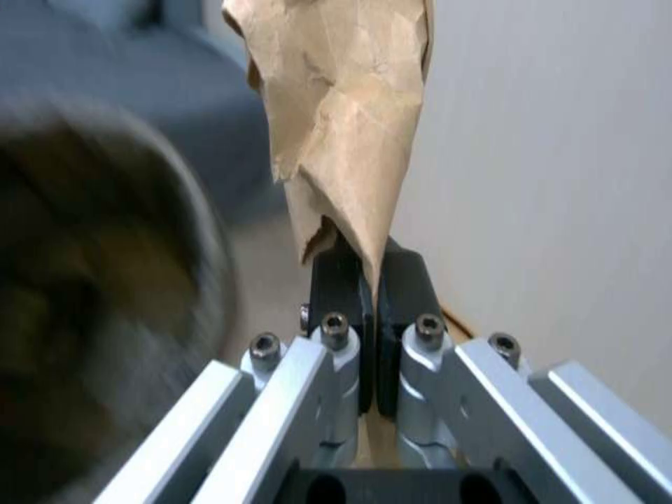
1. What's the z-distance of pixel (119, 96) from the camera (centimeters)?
About 74cm
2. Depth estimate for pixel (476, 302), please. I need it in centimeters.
About 77cm
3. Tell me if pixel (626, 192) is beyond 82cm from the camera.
No
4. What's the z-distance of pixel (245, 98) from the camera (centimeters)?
About 85cm
